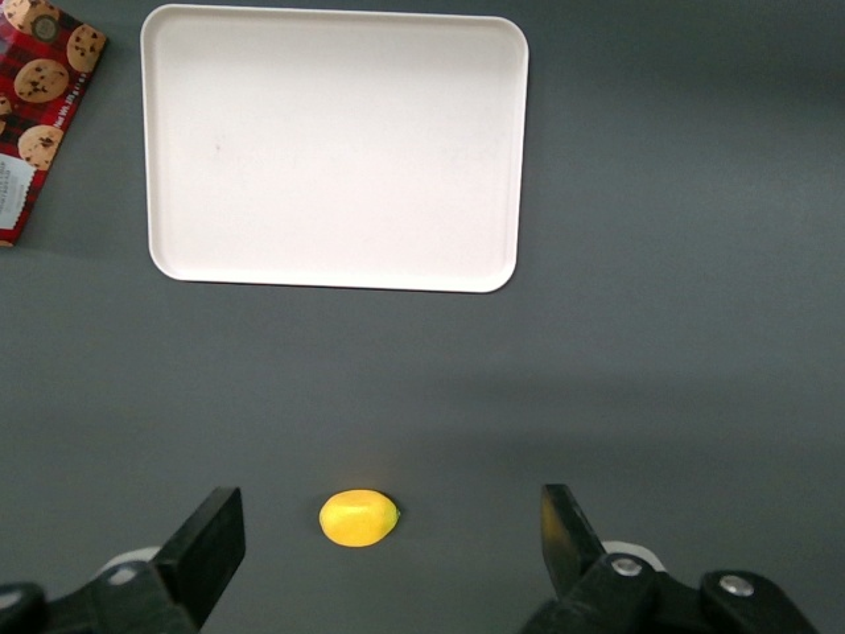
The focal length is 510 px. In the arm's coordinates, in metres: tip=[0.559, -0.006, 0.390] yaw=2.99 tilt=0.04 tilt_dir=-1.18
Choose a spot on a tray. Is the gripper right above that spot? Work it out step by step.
Tray: at (333, 148)
Spot straight below the gripper: (421, 327)
Error right in the image ≈ -0.087 m
Error up in the image ≈ 0.183 m
Image right, in the arm's axes = (cos(yaw), sin(yaw)) = (cos(2.99), sin(2.99)) = (-0.989, 0.151)
Image up, in the arm's axes = (-sin(yaw), cos(yaw)) = (-0.151, -0.989)
Move = error right × image right + error up × image up = -0.087 × (-0.989, 0.151) + 0.183 × (-0.151, -0.989) = (0.058, -0.194) m
Goal = tip + move = (0.559, -0.006) + (0.058, -0.194) = (0.617, -0.200) m
Length of the move = √(0.058² + (-0.194)²) = 0.202 m
Lined up (within 0.02 m)? 0.202 ≥ 0.02, so no
